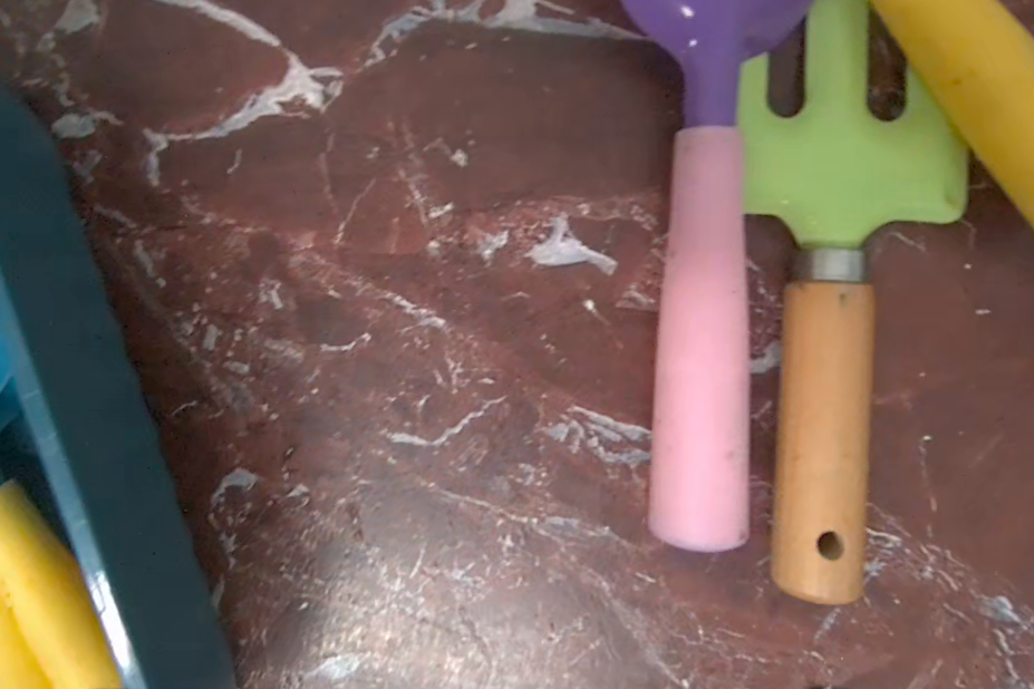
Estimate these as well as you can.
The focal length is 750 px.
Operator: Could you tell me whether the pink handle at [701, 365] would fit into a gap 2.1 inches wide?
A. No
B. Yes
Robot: B
